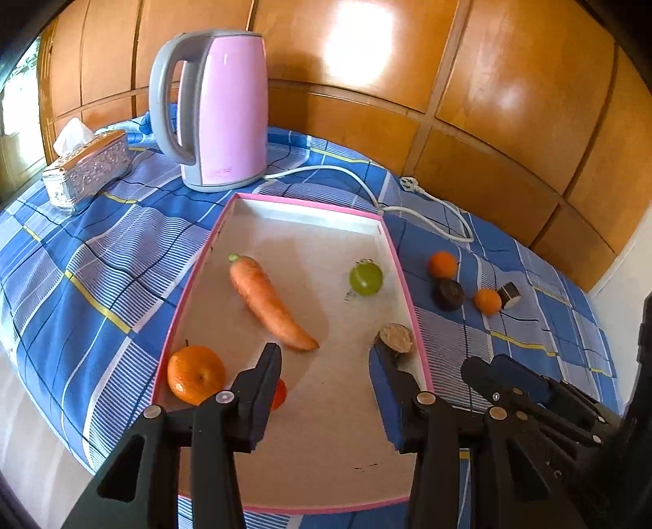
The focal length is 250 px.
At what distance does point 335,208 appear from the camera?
0.956 feet

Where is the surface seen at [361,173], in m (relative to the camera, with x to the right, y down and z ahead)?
(0.071, -0.208, 0.436)

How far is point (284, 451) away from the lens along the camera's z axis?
0.137 m

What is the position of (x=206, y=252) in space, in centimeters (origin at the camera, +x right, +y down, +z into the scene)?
(-10.6, -2.8, 20.9)

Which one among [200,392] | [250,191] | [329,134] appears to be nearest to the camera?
[200,392]

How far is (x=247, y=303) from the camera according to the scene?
0.192 m

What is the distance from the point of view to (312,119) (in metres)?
0.420

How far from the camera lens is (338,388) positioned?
177 mm

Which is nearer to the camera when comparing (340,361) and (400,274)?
(340,361)

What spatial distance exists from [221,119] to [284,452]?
13.96 inches

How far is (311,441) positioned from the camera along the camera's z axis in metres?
0.146

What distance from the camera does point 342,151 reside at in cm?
44.1

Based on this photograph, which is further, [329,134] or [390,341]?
[329,134]

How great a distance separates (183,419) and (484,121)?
566mm

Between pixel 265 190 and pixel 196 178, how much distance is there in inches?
4.17

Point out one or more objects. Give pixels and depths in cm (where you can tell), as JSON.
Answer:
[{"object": "pink kettle", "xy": [220, 110], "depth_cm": 23.9}, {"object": "carrot", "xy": [265, 301], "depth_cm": 18.7}, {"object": "green fruit", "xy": [366, 278], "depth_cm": 22.8}, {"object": "silver tissue box", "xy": [88, 171]}, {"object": "pink-rimmed tray", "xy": [353, 420], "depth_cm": 16.2}]

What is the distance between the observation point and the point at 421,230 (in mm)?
330

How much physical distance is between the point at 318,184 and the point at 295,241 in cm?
12.5
